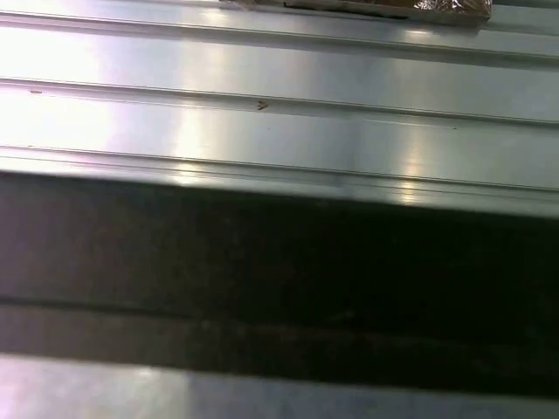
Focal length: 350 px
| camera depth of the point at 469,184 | 7.7 in |
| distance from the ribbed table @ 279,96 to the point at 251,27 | 1.8 in |
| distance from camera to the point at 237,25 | 8.1 in |
